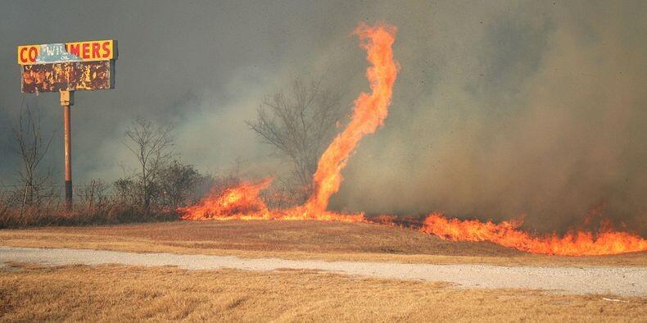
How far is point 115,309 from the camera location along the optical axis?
1248 cm

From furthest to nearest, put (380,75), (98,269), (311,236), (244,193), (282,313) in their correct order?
(244,193), (380,75), (311,236), (98,269), (282,313)

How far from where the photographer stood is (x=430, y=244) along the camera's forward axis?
26.3 metres

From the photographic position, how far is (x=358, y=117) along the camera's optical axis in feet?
111

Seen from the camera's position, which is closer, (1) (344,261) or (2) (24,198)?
(1) (344,261)

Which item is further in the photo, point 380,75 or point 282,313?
point 380,75

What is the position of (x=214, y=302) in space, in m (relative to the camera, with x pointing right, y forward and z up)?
(-1.89, 12.54, -2.45)

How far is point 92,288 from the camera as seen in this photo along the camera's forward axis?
13727 millimetres

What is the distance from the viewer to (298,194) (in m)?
42.6

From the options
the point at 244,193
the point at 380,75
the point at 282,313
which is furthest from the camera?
the point at 244,193

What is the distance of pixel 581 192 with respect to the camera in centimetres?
3145

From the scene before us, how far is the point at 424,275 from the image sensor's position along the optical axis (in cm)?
1557

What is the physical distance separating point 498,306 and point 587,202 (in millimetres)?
20784

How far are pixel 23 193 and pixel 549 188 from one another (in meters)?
24.8

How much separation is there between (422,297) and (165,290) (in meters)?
4.74

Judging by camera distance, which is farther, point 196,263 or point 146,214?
point 146,214

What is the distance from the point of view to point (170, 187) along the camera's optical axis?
136 feet

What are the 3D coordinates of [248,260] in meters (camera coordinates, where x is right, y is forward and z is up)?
(-1.93, 18.50, -2.54)

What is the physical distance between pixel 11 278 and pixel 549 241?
20.3 m

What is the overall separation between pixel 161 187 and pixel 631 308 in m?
32.7

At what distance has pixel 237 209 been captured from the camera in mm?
39406

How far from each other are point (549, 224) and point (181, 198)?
20806 millimetres

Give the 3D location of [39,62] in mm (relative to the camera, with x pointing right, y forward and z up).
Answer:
(-14709, 37219, 5115)
